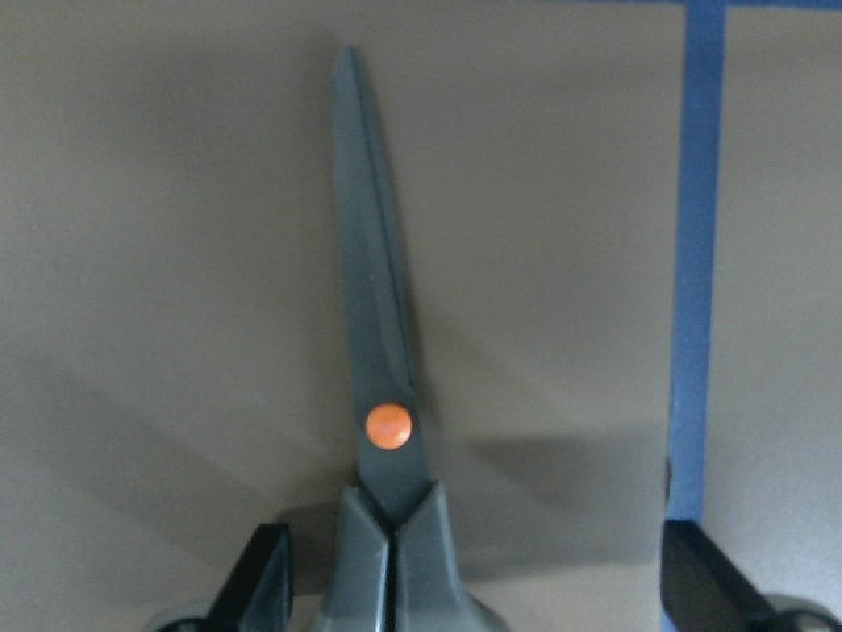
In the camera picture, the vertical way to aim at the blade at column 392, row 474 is up.
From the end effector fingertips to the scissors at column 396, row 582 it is 2.6 cm.
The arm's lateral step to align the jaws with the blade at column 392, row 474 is 2.0 cm to the left.
